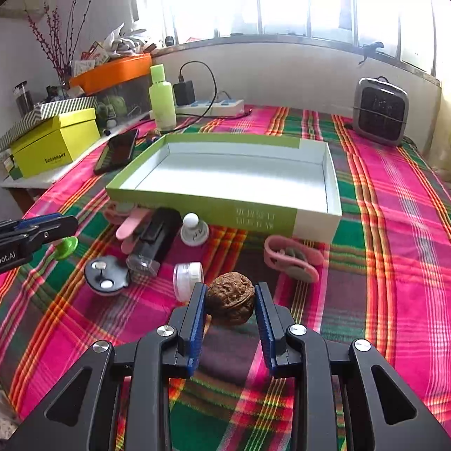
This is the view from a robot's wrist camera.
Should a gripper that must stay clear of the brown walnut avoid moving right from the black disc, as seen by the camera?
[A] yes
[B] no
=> [A]
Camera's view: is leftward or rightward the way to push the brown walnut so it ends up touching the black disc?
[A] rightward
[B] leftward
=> [B]
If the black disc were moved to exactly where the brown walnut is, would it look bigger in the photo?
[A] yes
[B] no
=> [A]
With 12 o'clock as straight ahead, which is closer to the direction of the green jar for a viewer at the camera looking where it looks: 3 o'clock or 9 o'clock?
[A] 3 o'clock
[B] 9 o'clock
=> [B]
